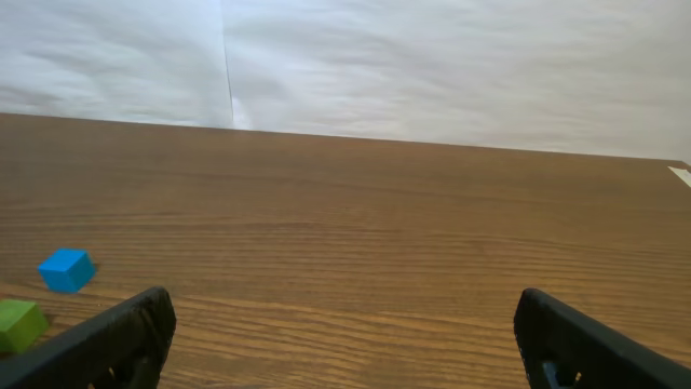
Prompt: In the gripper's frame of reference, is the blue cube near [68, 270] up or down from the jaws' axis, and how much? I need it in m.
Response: down by 0.125

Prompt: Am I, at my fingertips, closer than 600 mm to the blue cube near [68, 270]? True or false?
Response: True

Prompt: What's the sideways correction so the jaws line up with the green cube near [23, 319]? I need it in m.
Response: left by 0.237

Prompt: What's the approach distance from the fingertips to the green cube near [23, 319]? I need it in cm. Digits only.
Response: 10.6

